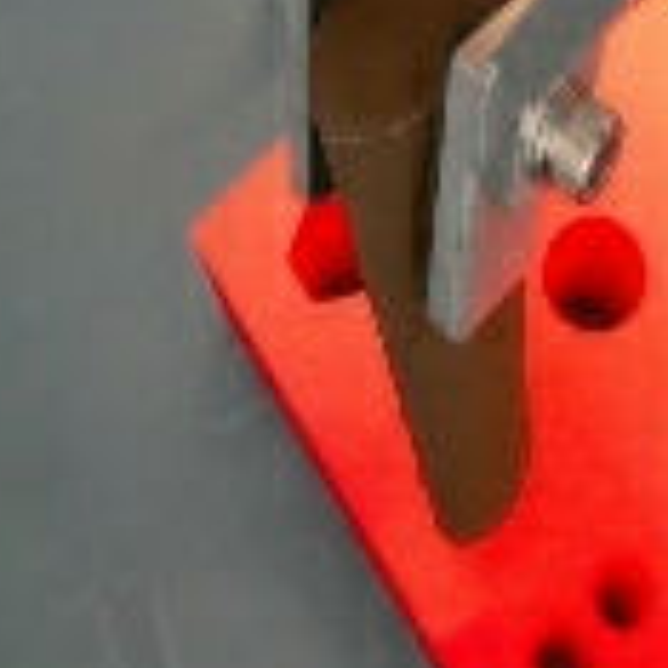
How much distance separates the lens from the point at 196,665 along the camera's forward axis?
0.347 metres

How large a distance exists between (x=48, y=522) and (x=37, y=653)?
1.63 inches

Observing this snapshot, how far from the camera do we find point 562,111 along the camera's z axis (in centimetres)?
10.6

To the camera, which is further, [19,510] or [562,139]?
[19,510]

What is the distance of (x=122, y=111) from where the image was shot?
0.441 m

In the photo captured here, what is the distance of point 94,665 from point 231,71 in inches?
8.53

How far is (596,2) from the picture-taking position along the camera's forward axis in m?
0.103

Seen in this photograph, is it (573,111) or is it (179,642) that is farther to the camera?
(179,642)

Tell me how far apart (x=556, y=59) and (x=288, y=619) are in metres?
0.269

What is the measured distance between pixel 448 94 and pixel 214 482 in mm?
271

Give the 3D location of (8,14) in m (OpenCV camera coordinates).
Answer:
(-0.169, -0.124, 0.472)

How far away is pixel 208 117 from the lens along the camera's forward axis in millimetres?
432

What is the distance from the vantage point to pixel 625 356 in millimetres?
309

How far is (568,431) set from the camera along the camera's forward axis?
0.303m

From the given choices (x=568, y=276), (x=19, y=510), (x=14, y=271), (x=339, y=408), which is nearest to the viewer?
(x=339, y=408)

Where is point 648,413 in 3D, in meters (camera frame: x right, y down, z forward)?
(0.107, 0.021, 0.301)

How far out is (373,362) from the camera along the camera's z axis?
0.322 m

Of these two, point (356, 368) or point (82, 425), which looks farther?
point (82, 425)

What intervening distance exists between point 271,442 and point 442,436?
189 mm

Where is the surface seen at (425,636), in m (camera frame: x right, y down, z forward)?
(0.030, 0.075, 0.292)

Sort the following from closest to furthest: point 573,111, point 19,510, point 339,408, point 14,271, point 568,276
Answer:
point 573,111, point 339,408, point 568,276, point 19,510, point 14,271

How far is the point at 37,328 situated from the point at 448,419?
0.899ft

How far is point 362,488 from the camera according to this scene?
30.8 cm
